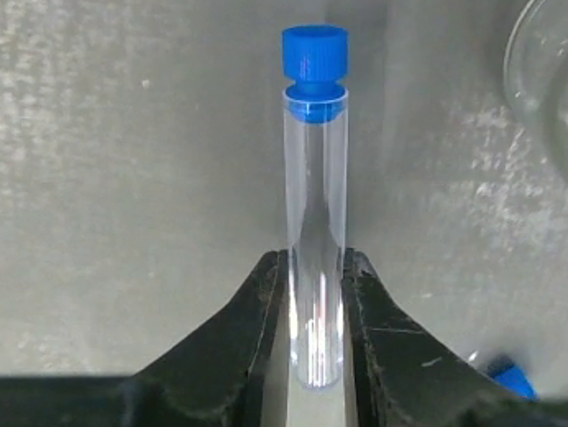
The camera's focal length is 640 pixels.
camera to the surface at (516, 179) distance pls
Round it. Depth: 0.15 m.
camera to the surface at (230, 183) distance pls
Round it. Depth: 0.15 m.
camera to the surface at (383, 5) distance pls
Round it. Depth: 0.13 m.
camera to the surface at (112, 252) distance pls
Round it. Depth: 0.16 m.
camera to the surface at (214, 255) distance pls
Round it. Depth: 0.16 m.
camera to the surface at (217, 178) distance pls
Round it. Depth: 0.15 m.
